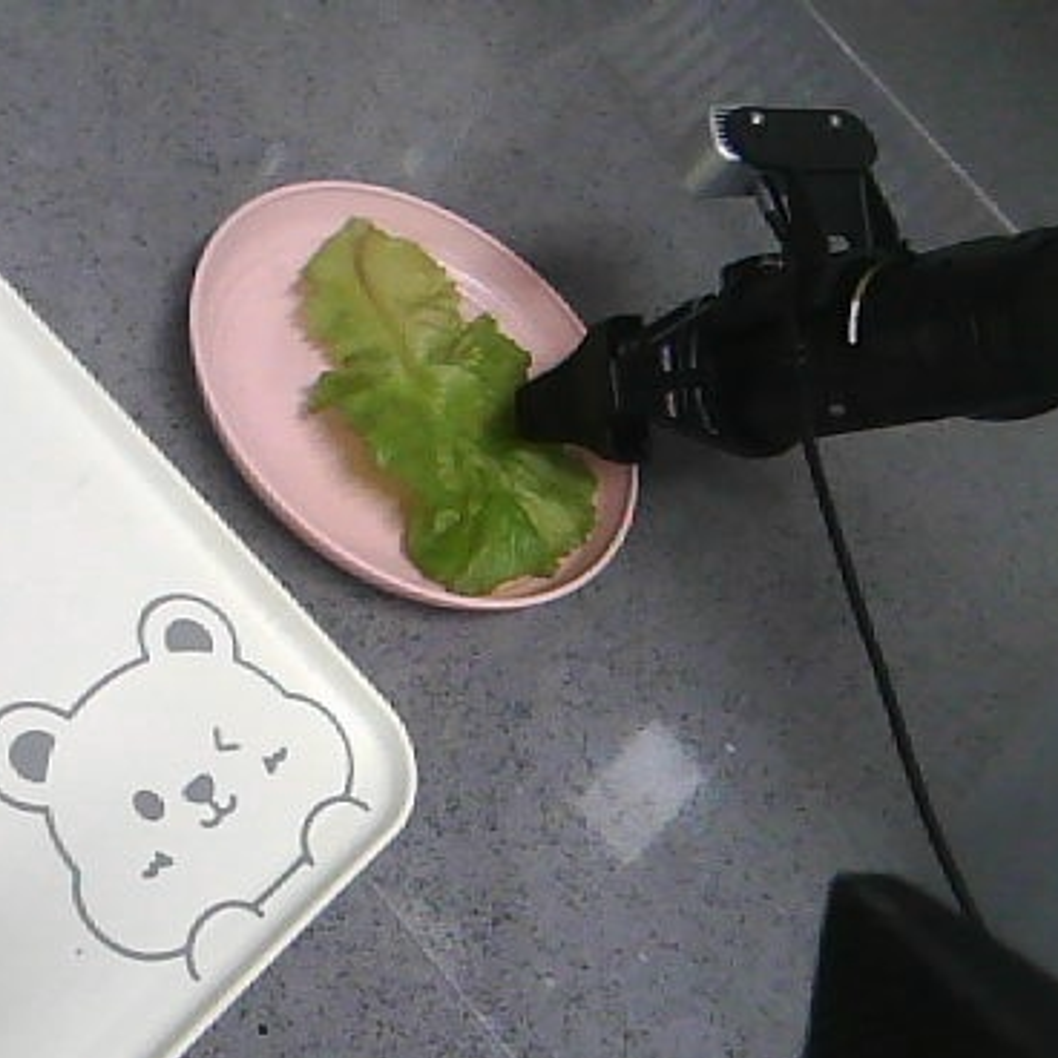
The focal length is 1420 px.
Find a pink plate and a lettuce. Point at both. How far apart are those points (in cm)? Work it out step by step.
Pink plate: at (257, 357), depth ≈ 54.3 cm
Lettuce: at (421, 380), depth ≈ 55.9 cm
Gap in the image plane ≈ 6.4 cm
Depth gap = 55.9 − 54.3 = 1.6 cm
Straight-line distance = √(gap in the image plane² + depth gap²) = √(6.4² + 1.6²) = 6.6 cm
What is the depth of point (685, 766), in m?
0.560
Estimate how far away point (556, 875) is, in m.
0.507
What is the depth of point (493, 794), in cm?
51.0
